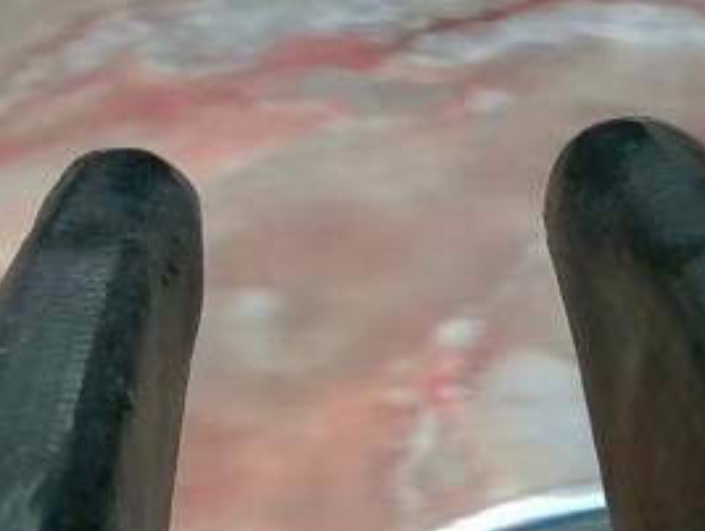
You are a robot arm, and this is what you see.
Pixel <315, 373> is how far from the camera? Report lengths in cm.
Pixel <315, 373> sits about 30.1 cm away.
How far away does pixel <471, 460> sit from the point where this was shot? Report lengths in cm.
I'd say 26.8 cm.
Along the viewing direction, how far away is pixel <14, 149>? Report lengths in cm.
Somewhere near 44.2 cm.
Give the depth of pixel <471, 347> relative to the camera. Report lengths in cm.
About 30.3 cm.
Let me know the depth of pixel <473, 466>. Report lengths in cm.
It's roughly 26.6 cm from the lens.
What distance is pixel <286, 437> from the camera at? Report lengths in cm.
Roughly 28.2 cm from the viewpoint.
